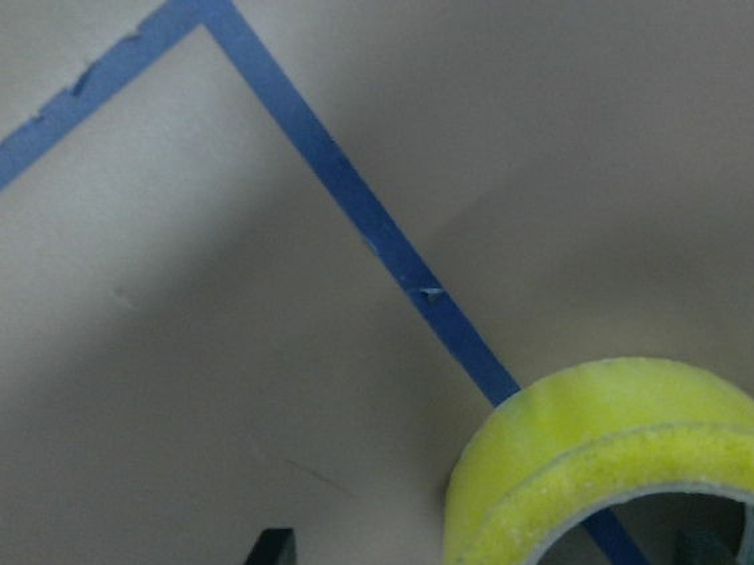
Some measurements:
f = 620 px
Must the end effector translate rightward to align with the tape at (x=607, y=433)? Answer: Yes.
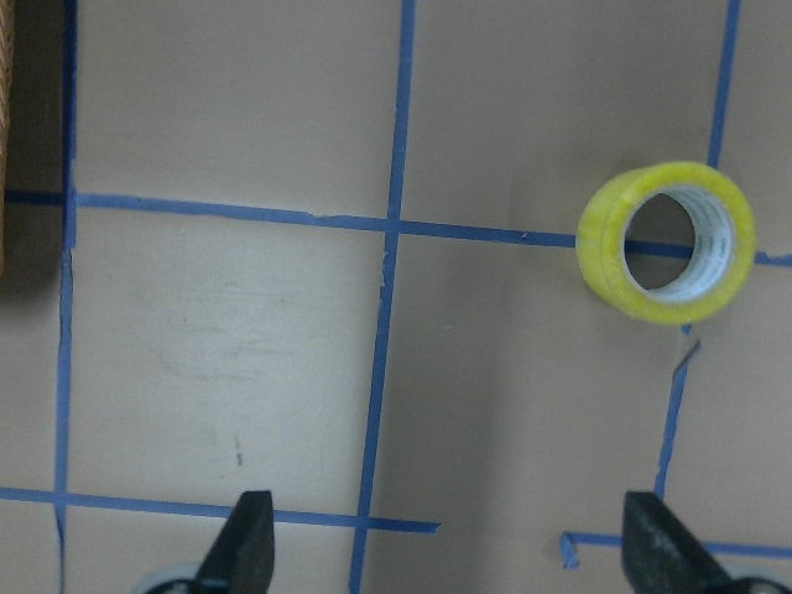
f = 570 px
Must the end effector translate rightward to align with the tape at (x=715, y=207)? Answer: Yes.
